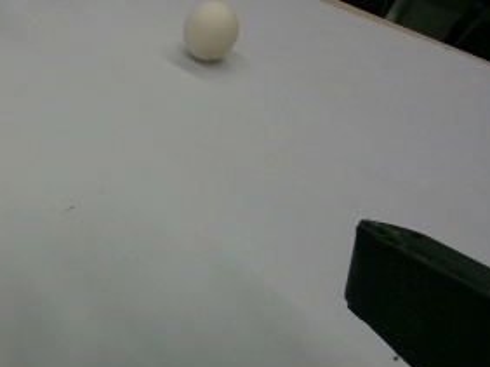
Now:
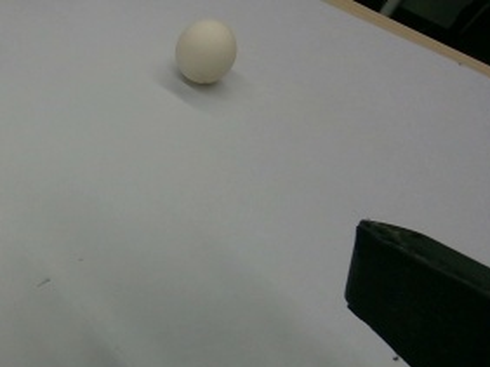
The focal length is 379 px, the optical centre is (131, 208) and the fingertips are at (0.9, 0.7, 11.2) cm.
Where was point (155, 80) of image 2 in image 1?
[164, 57]
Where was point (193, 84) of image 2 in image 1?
[199, 61]
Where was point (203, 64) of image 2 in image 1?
[208, 41]
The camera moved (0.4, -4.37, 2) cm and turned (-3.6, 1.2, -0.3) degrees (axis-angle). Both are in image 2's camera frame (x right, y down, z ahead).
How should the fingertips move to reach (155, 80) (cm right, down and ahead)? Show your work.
Match in image 1: (164, 57)
Lens distortion: small
Corrected for the turn = (164, 57) rotated by (3.6, -1.2, 0.3) degrees = (158, 29)
Shift in y = 29 - 80 = -51 px
Pixels from centre = 29 - 208 = -179 px
Depth = (focal length · move down - pixels from centre · move ahead) / shift = (379 · (-4.37) - (-179) · 2) / (-51) = (-1656.23 - (-358)) / (-51) = -1298.23 / (-51) = 25.5 cm
Right of the camera = (x - centre x) · depth / focal length = (155 - 131) · 25.5 / 379 = 1.6 cm
Down from the camera = (y - centre y) · depth / focal length = (80 - 208) · 25.5 / 379 = -8.6 cm
Offset = (right, down, depth) - fingertips = (1.6, -8.6, 25.5) - (0.9, 0.7, 11.2) = (0.7, -9.3, 14.3) cm
Between the fingers? no
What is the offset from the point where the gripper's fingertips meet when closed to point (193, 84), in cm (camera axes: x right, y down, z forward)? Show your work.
Match in image 1: (199, 61)
Lens distortion: small
Corrected for the turn = (199, 61) rotated by (3.6, -1.2, 0.3) degrees = (193, 34)
Shift in y = 34 - 84 = -50 px
Pixels from centre = 34 - 208 = -174 px
Depth = (focal length · move down - pixels from centre · move ahead) / shift = (379 · (-4.37) - (-174) · 2) / (-50) = (-1656.23 - (-348)) / (-50) = -1308.23 / (-50) = 26.2 cm
Right of the camera = (x - centre x) · depth / focal length = (193 - 131) · 26.2 / 379 = 4.3 cm
Down from the camera = (y - centre y) · depth / focal length = (84 - 208) · 26.2 / 379 = -8.6 cm
Offset = (right, down, depth) - fingertips = (4.3, -8.6, 26.2) - (0.9, 0.7, 11.2) = (3.4, -9.3, 15.0) cm
Between the fingers? no
